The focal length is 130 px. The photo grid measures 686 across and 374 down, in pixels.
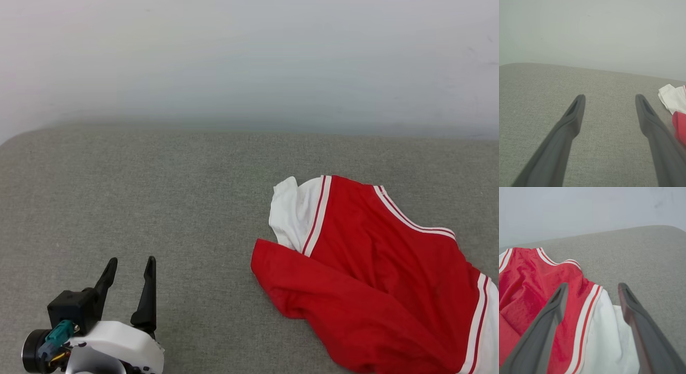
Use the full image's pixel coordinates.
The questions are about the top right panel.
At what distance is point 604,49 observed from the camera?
0.588m

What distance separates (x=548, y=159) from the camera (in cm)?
6.2

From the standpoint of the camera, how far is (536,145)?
8.55 inches

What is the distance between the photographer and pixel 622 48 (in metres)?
0.572

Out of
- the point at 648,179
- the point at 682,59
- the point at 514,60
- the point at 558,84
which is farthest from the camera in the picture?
the point at 514,60

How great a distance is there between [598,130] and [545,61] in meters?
0.544

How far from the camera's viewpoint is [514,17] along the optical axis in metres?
0.572

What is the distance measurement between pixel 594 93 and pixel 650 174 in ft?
0.695

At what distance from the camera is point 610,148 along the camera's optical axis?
20.9 cm

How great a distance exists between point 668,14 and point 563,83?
0.506m

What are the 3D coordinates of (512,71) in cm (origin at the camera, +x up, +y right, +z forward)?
(6.7, -24.3, 42.5)

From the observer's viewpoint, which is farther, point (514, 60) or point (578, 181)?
point (514, 60)

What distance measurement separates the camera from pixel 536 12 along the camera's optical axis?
548 millimetres

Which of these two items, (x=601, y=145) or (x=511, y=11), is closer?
(x=601, y=145)

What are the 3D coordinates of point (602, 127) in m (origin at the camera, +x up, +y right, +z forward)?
(-0.064, 0.019, 0.243)

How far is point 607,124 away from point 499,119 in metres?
0.198

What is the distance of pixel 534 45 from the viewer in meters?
0.629

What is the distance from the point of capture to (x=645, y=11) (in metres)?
0.476

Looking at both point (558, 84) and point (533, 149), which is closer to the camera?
point (533, 149)

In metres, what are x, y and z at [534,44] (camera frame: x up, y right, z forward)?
(0.228, -0.267, 0.626)

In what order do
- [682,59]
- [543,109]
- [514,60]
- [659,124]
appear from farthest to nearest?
[514,60], [682,59], [543,109], [659,124]

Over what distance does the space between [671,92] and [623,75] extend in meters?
0.180
